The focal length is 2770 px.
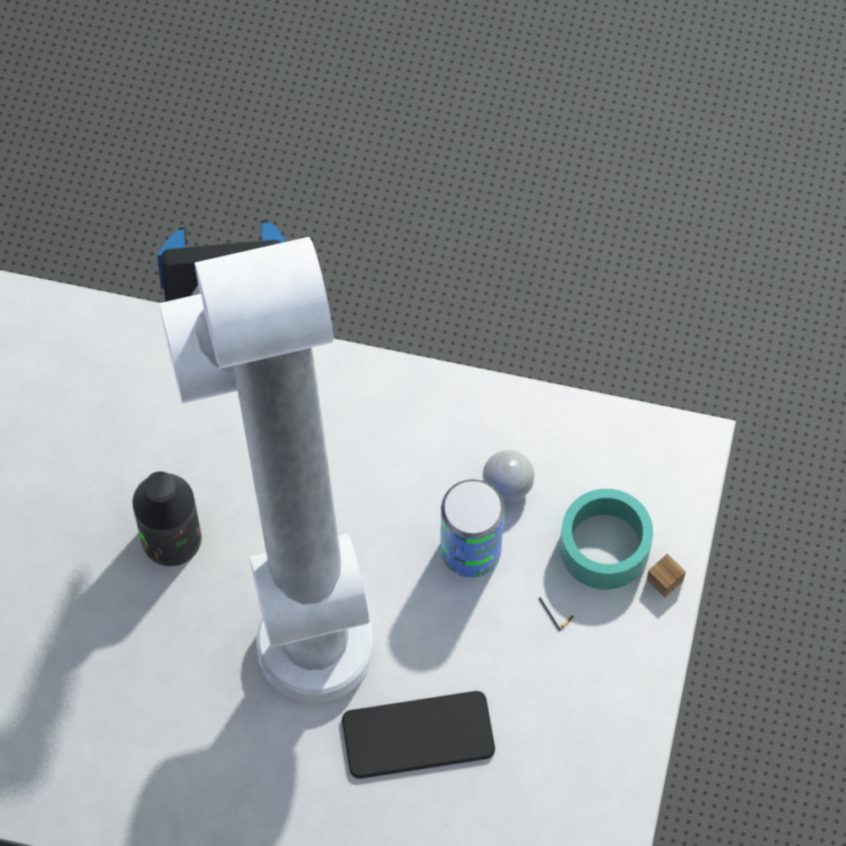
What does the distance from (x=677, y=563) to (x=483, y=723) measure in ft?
0.885

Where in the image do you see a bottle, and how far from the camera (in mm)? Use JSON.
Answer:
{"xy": [167, 519], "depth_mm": 2871}

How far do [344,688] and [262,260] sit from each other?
2.206ft

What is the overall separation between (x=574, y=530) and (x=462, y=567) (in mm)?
136

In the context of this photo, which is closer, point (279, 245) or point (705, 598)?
point (279, 245)

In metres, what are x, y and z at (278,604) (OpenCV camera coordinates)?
(-0.142, 0.179, 2.726)

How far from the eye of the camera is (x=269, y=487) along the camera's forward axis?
257.0 cm

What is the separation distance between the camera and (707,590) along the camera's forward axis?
3870 mm

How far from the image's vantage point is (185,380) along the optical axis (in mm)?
2491

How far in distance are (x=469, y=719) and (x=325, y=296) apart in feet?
2.279

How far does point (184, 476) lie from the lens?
9.894ft

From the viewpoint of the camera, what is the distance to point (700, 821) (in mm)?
3733

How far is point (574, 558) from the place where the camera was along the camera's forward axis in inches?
115.17

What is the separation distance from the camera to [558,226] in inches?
161.61

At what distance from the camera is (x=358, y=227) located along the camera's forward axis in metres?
4.104

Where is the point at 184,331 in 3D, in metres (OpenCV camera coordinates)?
(-0.214, -0.082, 2.486)

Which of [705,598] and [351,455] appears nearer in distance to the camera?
[351,455]

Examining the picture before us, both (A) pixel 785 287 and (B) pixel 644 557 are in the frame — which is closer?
(B) pixel 644 557

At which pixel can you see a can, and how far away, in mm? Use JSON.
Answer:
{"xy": [471, 528], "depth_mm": 2860}
